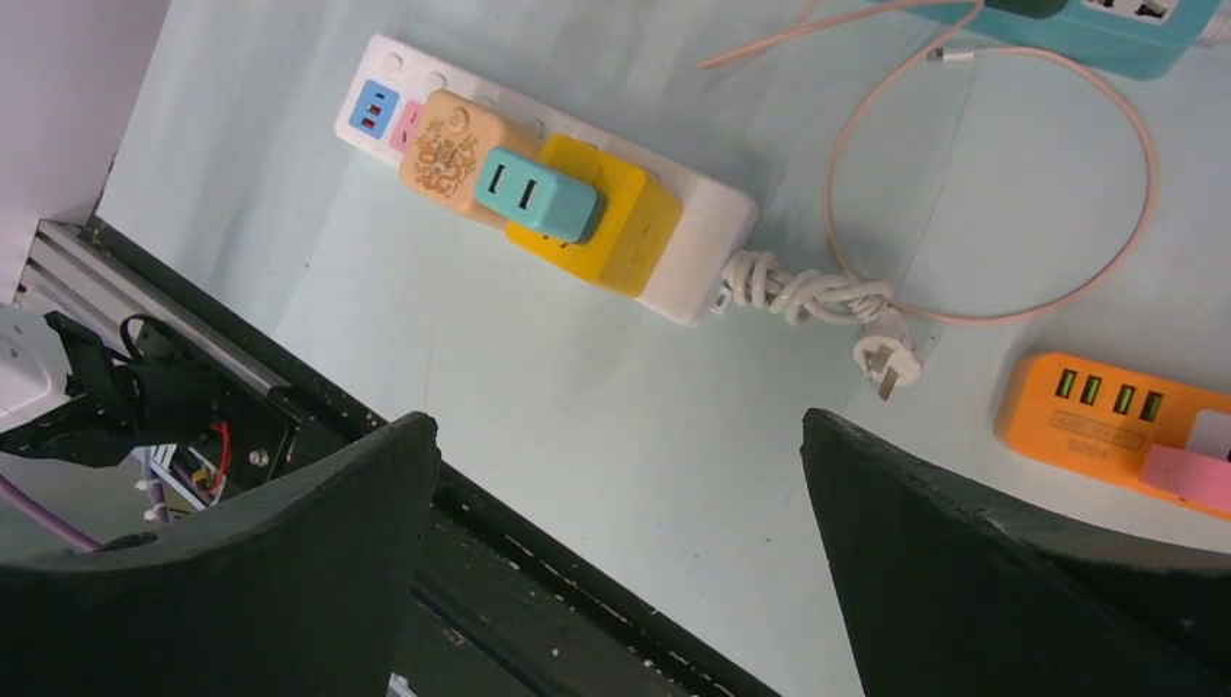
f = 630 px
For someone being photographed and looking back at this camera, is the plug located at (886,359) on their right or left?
left
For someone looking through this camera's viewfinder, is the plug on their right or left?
right
